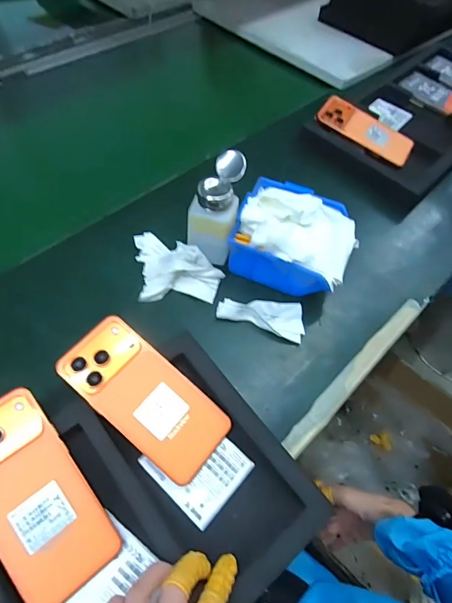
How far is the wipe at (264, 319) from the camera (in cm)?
44.8
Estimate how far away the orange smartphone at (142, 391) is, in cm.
35.2
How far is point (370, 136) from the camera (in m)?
0.608
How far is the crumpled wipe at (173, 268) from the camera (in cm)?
46.2
